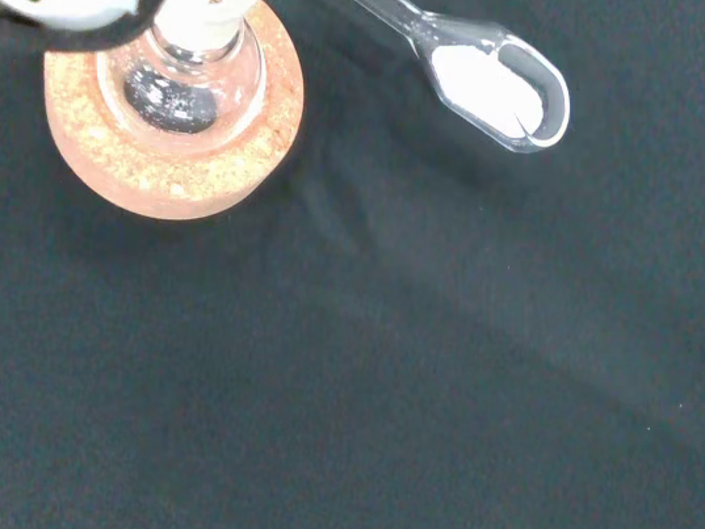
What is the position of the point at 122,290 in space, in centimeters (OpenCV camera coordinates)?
(-7.4, 0.9, 25.9)

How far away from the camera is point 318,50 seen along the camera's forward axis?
299mm

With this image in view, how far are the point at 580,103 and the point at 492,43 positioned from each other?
56 millimetres

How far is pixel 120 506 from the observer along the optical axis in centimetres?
24.9

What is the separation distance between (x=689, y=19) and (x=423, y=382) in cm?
21.5

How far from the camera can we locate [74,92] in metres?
0.238

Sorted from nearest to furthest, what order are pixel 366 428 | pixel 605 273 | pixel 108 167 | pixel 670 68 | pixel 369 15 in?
pixel 108 167, pixel 366 428, pixel 369 15, pixel 605 273, pixel 670 68

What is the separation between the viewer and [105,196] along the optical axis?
0.256 metres

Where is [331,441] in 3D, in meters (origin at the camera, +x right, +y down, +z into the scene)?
(-0.007, 0.061, 0.276)

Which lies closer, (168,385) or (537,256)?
(168,385)

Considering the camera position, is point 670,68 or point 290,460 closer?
point 290,460

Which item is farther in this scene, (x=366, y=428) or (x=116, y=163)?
(x=366, y=428)

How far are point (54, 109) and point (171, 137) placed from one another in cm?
3.4

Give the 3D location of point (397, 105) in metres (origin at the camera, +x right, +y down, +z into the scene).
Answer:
(0.017, -0.061, 0.307)

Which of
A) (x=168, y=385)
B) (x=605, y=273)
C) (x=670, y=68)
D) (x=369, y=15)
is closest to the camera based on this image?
(x=168, y=385)

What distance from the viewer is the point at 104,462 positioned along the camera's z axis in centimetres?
24.9

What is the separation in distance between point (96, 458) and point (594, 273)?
0.662 feet

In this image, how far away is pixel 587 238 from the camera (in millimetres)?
329

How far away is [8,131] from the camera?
0.836 ft

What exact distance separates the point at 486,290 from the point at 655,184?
98 millimetres

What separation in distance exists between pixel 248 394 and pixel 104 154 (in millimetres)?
91

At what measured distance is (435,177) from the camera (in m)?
0.308

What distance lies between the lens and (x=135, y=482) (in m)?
0.251
